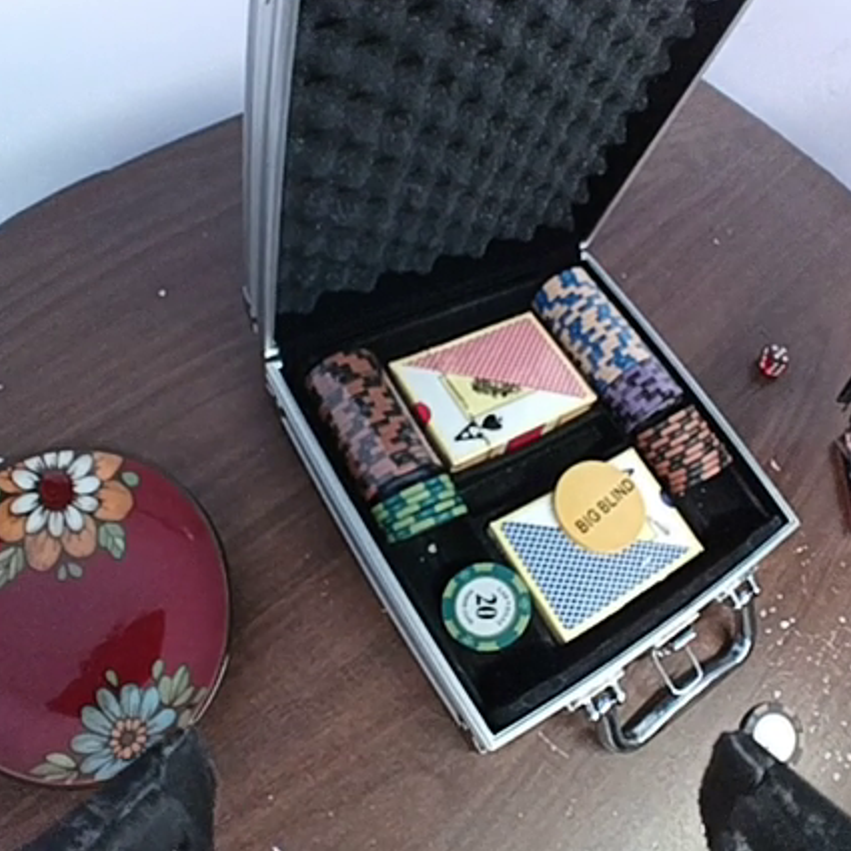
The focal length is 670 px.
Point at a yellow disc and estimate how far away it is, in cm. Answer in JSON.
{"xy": [601, 511], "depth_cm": 31.1}
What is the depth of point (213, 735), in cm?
25.8
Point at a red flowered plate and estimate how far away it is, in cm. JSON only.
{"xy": [71, 631], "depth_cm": 26.0}
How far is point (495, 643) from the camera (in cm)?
28.5
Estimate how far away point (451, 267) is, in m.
0.356
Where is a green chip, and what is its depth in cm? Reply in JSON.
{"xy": [485, 597], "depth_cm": 29.3}
